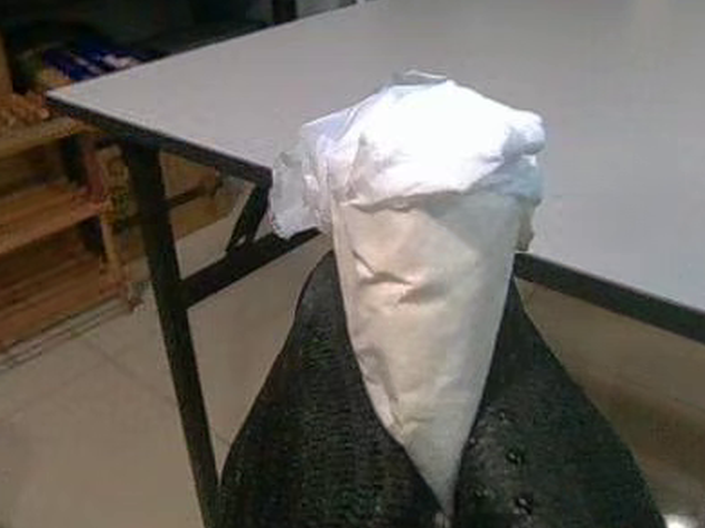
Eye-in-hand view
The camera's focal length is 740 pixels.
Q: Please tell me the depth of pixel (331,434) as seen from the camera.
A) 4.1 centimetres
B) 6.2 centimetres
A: B) 6.2 centimetres
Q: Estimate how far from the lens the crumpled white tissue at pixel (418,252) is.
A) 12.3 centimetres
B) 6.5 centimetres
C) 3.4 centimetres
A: B) 6.5 centimetres
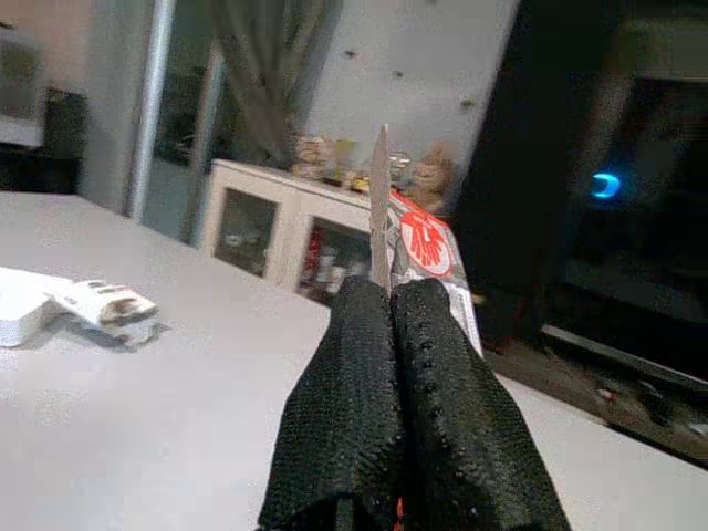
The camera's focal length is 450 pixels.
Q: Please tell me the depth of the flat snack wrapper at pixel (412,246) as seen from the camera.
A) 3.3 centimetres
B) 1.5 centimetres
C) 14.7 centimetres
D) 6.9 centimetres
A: C) 14.7 centimetres
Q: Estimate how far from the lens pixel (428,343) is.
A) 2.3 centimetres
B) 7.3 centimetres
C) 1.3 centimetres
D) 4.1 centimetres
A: B) 7.3 centimetres
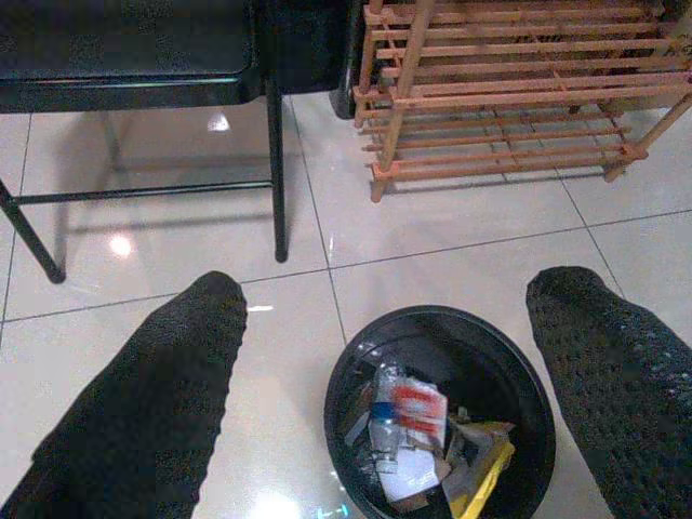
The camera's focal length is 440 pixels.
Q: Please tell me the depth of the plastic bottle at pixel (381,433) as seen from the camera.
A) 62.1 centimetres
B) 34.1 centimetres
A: A) 62.1 centimetres
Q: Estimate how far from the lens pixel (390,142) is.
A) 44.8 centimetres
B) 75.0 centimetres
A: B) 75.0 centimetres
